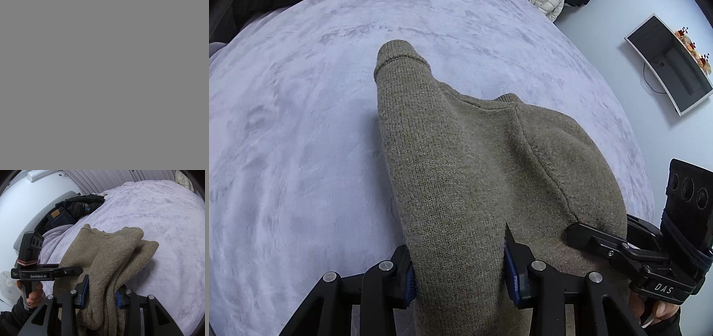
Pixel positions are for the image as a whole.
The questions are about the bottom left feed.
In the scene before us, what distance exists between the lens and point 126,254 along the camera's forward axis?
9.9cm

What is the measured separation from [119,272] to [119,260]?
17mm

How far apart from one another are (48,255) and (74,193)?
5.179ft

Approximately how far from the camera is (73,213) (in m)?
0.62

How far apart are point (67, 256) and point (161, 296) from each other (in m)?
0.23

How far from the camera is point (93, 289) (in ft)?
0.27

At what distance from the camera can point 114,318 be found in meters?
0.07

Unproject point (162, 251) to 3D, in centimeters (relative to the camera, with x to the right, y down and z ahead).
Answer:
(15.6, -1.4, 15.2)

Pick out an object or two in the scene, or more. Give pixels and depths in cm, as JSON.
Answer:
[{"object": "grey headboard", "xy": [42, 212], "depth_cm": 86.1}, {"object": "sweater", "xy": [115, 251], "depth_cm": 10.0}]

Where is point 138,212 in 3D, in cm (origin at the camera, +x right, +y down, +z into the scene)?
(17.9, -21.2, 29.6)

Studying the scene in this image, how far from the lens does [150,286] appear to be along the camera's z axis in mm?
129

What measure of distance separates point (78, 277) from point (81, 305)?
0.317 ft

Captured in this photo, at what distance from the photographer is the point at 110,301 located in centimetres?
8.0

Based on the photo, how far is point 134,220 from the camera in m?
0.28

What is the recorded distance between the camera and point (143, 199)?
1.085 feet

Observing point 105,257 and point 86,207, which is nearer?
point 105,257

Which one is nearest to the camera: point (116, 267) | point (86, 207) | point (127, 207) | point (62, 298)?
point (62, 298)

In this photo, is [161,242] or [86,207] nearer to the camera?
[161,242]
